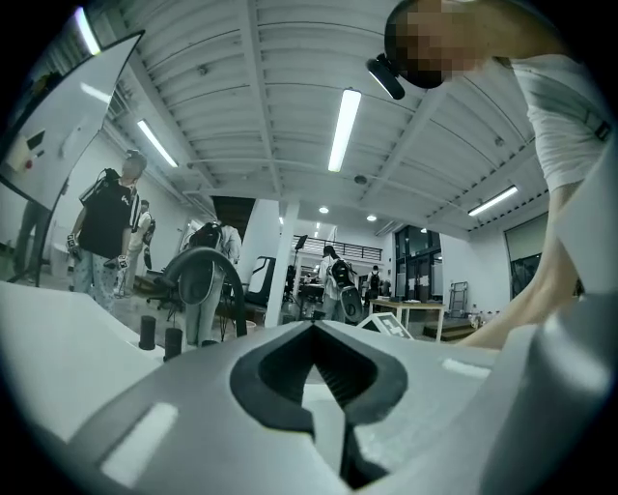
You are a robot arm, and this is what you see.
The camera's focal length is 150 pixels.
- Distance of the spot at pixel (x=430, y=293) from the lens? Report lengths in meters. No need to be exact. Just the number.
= 4.6
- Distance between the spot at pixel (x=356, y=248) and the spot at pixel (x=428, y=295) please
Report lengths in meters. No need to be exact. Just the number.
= 3.5
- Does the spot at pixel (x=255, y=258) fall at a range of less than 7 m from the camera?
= Yes.
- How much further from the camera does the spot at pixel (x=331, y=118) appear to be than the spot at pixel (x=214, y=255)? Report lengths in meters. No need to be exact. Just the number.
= 1.2
